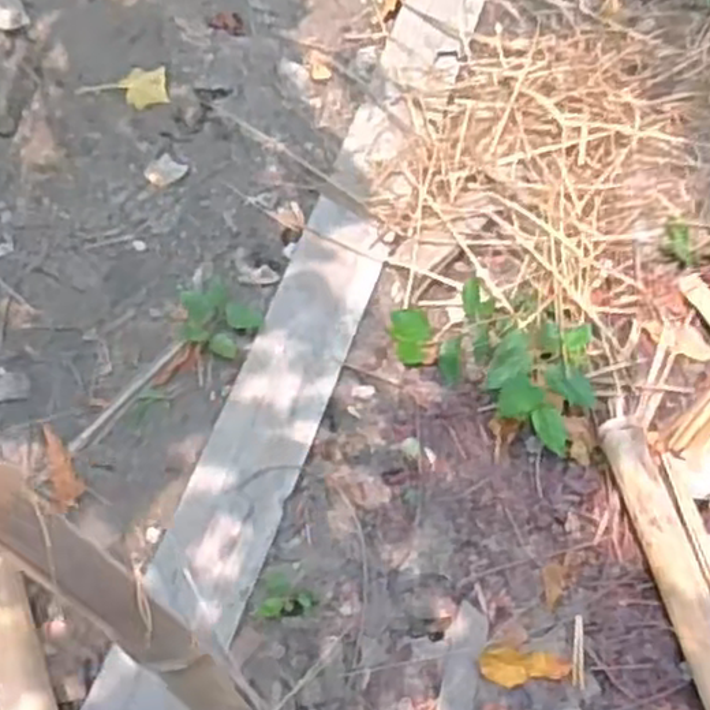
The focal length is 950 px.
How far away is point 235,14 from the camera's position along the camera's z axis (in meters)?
1.36

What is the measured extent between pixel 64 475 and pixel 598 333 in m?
0.63

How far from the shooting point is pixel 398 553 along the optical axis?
98.3cm

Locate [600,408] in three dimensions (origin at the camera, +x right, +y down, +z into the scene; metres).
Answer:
(0.283, 0.065, 1.070)

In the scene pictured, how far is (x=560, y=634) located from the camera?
3.019 ft

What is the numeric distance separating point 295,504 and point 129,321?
31.7 cm

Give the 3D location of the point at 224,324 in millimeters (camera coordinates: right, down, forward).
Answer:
(-150, -31, 1129)

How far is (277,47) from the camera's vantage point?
4.447 ft

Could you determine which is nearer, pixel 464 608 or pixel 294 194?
pixel 464 608

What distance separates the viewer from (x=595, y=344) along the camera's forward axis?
1110 millimetres

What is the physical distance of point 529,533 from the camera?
987 millimetres

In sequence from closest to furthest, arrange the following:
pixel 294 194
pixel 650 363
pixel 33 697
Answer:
pixel 33 697 < pixel 650 363 < pixel 294 194

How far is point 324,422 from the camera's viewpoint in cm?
107.7

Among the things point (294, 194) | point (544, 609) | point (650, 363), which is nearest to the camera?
point (544, 609)

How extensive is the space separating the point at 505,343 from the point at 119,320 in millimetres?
458

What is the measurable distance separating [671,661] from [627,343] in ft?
1.26

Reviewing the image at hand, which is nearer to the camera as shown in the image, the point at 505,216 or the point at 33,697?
the point at 33,697

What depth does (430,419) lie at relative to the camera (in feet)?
3.53

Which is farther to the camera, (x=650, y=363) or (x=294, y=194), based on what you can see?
(x=294, y=194)

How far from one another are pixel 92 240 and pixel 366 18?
1.673ft

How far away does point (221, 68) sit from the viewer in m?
1.33

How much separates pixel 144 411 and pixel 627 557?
559 mm

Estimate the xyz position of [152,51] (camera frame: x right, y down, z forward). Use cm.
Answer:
(-26.7, -39.9, 133.3)
